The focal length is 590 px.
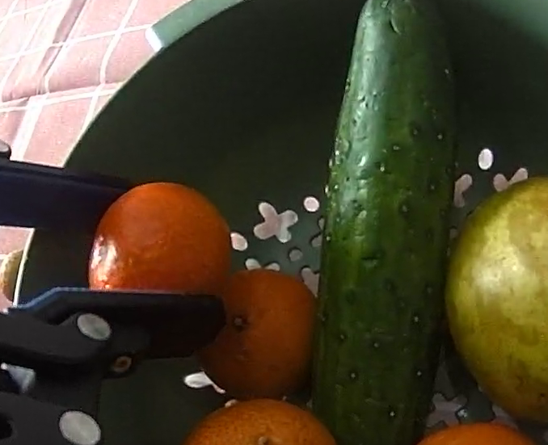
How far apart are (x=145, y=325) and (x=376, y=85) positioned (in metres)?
0.090

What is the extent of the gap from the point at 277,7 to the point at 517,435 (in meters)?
0.145

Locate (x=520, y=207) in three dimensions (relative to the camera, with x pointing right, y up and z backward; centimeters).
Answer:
(6.5, 0.6, -15.2)

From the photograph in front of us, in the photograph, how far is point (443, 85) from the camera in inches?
6.41

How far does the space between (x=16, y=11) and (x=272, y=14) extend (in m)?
0.280

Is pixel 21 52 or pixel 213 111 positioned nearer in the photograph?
pixel 213 111

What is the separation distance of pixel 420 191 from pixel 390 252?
0.019 metres

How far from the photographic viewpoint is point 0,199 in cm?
14.6

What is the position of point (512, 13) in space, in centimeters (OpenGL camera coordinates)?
(6.9, 6.5, -16.3)

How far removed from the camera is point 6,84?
1.110 ft

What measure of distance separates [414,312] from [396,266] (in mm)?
14

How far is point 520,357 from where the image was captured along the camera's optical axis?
14.0cm

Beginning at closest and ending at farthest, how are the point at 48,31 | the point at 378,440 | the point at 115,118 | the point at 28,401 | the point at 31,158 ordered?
the point at 28,401 → the point at 378,440 → the point at 115,118 → the point at 31,158 → the point at 48,31

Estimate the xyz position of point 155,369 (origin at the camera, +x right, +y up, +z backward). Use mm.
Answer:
(-39, -48, -194)

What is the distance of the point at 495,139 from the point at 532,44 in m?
0.041

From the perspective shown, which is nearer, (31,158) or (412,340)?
(412,340)

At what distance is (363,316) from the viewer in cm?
16.3

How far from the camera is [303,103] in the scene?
205 millimetres

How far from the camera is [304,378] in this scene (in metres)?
0.185

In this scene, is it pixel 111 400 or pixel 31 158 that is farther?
pixel 31 158

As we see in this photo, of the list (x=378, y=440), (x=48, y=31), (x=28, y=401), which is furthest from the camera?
(x=48, y=31)

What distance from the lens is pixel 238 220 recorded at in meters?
0.228

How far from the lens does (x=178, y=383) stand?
0.198 metres
